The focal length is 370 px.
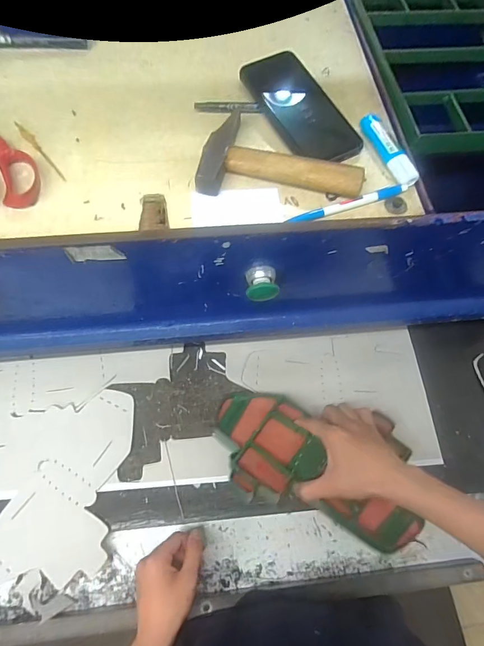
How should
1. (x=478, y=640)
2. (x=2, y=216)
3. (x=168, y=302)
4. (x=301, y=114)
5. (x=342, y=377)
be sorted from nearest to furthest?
(x=2, y=216)
(x=301, y=114)
(x=168, y=302)
(x=342, y=377)
(x=478, y=640)

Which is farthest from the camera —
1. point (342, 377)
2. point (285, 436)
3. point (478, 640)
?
point (478, 640)

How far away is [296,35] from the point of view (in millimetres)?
503

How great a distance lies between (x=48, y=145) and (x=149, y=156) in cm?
11.0

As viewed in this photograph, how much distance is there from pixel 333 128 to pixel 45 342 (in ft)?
1.505

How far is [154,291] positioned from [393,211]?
0.283m

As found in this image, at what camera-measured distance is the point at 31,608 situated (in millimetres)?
518

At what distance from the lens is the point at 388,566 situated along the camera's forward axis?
1.845 feet

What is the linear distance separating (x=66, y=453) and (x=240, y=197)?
46.5 centimetres

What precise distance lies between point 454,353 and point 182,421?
1.626 feet

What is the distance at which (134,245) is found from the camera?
1.207 ft

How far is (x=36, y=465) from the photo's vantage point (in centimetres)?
56.9

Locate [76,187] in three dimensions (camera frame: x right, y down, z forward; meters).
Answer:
(-0.173, -0.142, 0.392)

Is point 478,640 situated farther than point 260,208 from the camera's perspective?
Yes

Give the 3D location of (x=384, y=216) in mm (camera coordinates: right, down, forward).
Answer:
(148, -111, 392)

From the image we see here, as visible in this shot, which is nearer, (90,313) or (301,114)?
(301,114)

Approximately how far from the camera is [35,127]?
0.422 metres

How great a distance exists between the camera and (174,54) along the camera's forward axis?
48.7cm

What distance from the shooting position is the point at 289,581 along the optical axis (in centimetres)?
55.0

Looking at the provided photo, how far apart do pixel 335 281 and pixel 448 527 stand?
0.977ft

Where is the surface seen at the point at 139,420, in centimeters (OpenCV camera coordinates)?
(-16.6, 15.8, 60.4)

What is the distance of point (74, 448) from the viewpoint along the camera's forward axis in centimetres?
58.0

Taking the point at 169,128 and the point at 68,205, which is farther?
the point at 169,128
